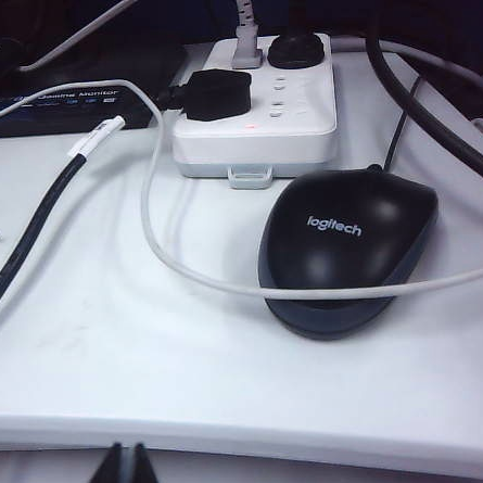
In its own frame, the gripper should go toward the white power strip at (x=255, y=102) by 5.3cm to the right and 0.7cm up.
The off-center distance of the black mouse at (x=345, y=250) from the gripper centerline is 6.8cm to the right.
